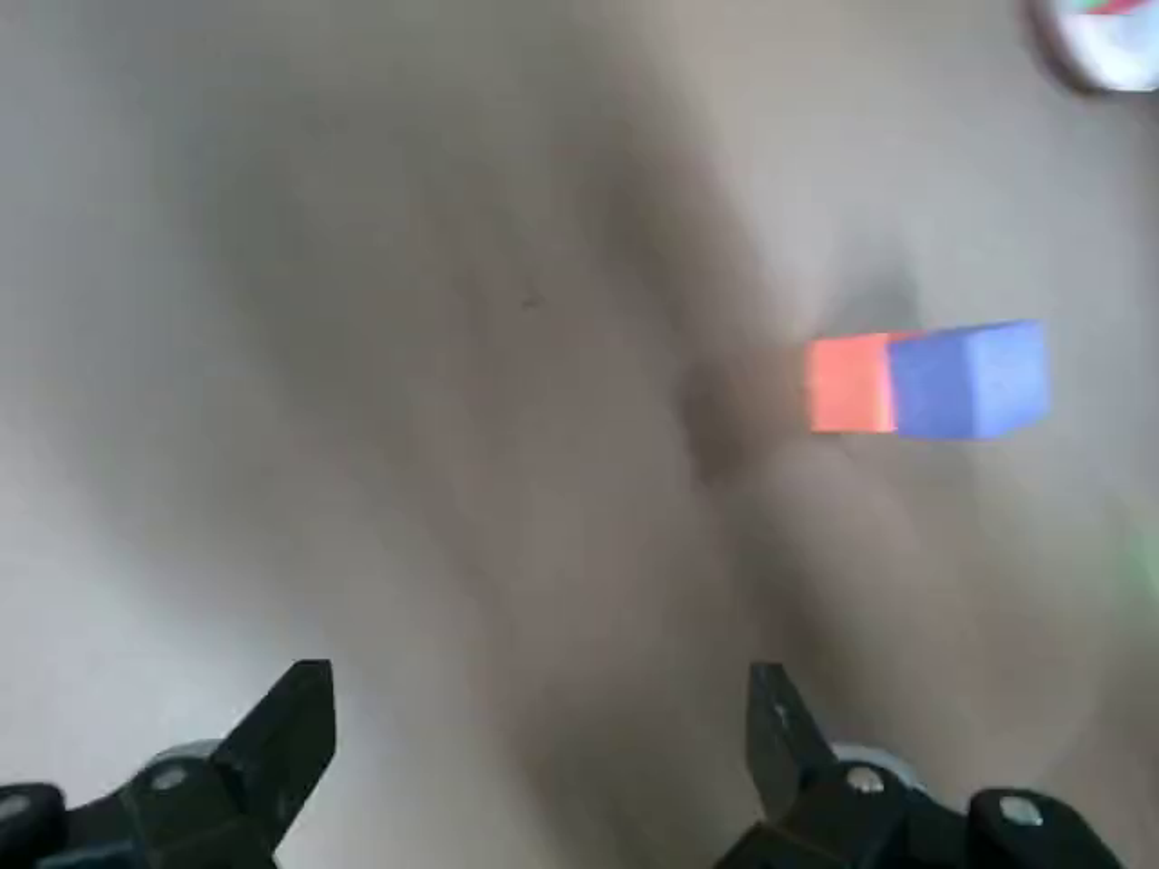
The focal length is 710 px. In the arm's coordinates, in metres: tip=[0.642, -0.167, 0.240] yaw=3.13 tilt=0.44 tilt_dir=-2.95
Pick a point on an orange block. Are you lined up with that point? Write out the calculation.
Orange block: at (846, 370)
Spot straight below the gripper: (387, 523)
Gap right in the picture ~ 0.288 m
Gap up in the picture ~ 0.086 m
Picture right, in the arm's axes = (cos(yaw), sin(yaw)) = (cos(3.13), sin(3.13)) = (-1.000, 0.012)
Picture up, in the arm's axes = (-sin(yaw), cos(yaw)) = (-0.012, -1.000)
Move = gap right * picture right + gap up * picture up = 0.288 * (-1.000, 0.012) + 0.086 * (-0.012, -1.000) = (-0.289, -0.083) m
New position = tip + move = (0.642, -0.167) + (-0.289, -0.083) = (0.353, -0.250) m
Distance to move = sqrt((-0.289)**2 + (-0.083)**2) = 0.301 m
Lined up (within 0.02 m)? 0.301 >= 0.02, so no
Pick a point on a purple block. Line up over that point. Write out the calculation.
Purple block: at (975, 381)
Spot straight below the gripper: (387, 523)
Gap right in the picture ~ 0.299 m
Gap up in the picture ~ 0.075 m
Picture right, in the arm's axes = (cos(yaw), sin(yaw)) = (cos(3.13), sin(3.13)) = (-1.000, 0.012)
Picture up, in the arm's axes = (-sin(yaw), cos(yaw)) = (-0.012, -1.000)
Move = gap right * picture right + gap up * picture up = 0.299 * (-1.000, 0.012) + 0.075 * (-0.012, -1.000) = (-0.300, -0.071) m
New position = tip + move = (0.642, -0.167) + (-0.300, -0.071) = (0.342, -0.238) m
Distance to move = sqrt((-0.300)**2 + (-0.071)**2) = 0.308 m
Already lined up (within 0.02 m)? 0.308 >= 0.02, so no
